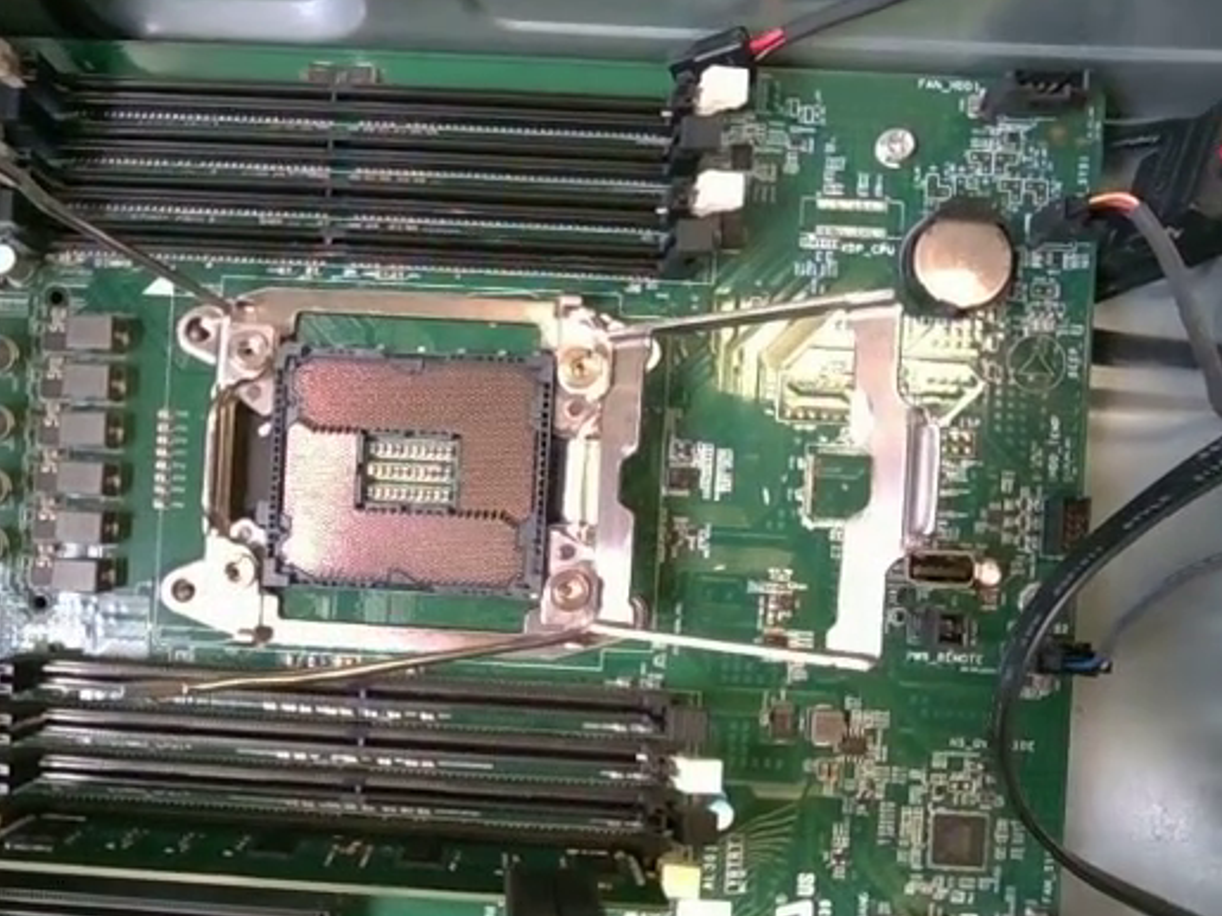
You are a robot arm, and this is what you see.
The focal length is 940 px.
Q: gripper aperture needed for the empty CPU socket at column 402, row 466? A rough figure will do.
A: about 58mm
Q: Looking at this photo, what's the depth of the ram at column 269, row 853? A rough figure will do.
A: about 184mm
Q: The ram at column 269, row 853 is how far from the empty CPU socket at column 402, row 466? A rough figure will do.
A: about 83mm
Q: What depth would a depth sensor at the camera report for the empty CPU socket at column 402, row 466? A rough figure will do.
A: about 200mm
